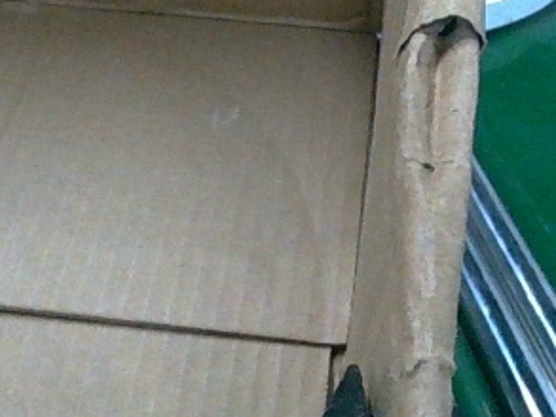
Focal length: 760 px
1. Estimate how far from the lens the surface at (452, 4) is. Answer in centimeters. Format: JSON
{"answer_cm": 9.5}
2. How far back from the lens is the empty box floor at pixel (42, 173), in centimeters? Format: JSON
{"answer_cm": 30.2}
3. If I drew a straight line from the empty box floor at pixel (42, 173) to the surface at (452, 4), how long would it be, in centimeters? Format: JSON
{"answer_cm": 23.6}
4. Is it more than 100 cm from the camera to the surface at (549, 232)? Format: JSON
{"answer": false}
